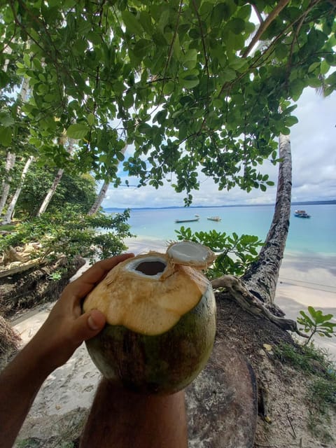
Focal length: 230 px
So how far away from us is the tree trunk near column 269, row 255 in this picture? 265 cm
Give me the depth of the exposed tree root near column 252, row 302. 202 cm
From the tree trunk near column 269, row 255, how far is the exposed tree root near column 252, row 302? 83 cm
